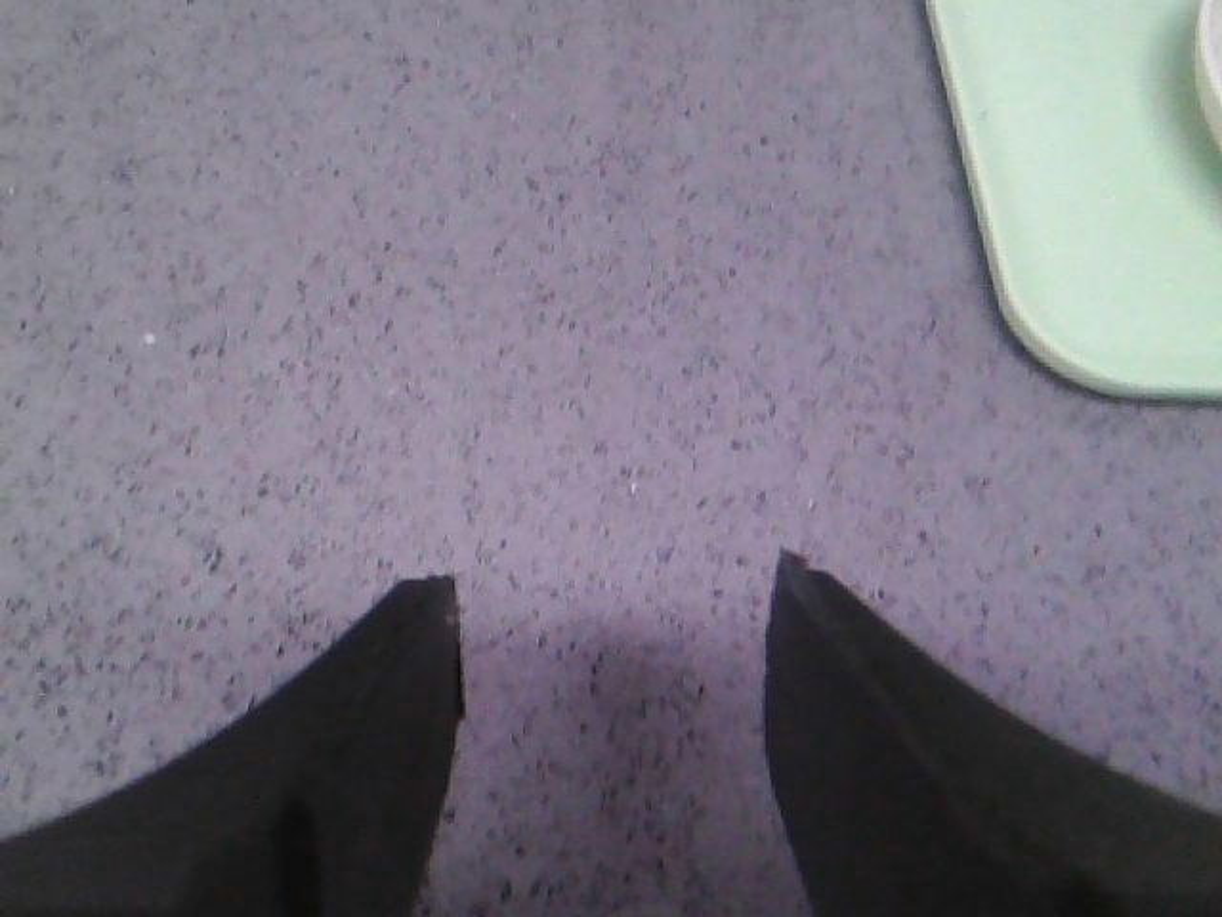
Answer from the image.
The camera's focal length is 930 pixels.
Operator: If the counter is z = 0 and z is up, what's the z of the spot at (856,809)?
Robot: 0.127 m
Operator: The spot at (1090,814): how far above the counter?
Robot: 0.152 m
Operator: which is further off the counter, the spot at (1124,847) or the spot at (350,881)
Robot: the spot at (1124,847)
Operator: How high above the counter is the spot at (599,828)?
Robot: 0.000 m
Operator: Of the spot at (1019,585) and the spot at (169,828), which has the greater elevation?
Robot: the spot at (169,828)
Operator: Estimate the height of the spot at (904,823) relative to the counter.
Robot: 0.138 m
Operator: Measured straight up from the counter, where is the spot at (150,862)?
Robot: 0.151 m
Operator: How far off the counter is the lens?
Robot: 0.221 m
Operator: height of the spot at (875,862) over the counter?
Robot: 0.130 m
